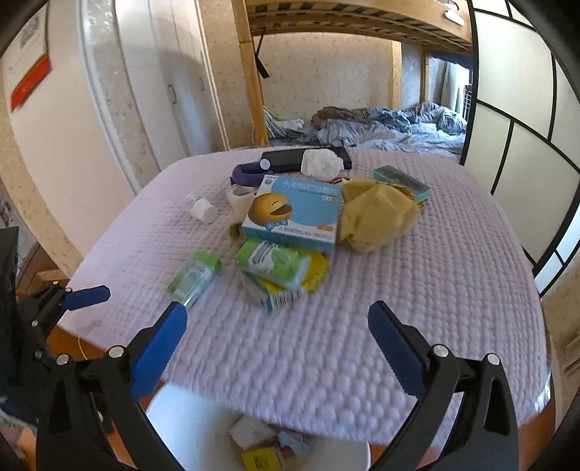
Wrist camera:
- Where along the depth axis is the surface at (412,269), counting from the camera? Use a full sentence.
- From where the picture was taken, the surface at (412,269) is about 8.3 inches away.
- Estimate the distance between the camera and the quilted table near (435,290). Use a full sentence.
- Measured from the camera, the quilted table near (435,290) is 7.3 inches away.
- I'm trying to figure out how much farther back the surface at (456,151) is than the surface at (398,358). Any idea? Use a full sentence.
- In this image, the surface at (456,151) is behind the surface at (398,358) by roughly 42.8 inches.
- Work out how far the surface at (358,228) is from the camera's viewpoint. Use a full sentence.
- The depth of the surface at (358,228) is 7.6 inches.
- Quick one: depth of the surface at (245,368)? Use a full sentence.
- The surface at (245,368) lies at roughly 6.5 inches from the camera.
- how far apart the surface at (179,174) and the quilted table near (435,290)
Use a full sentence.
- The distance from the surface at (179,174) to the quilted table near (435,290) is 20.2 inches.
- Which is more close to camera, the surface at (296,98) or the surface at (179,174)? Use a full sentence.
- Looking at the surface at (296,98) and the surface at (179,174), what sits nearer the lens is the surface at (179,174).
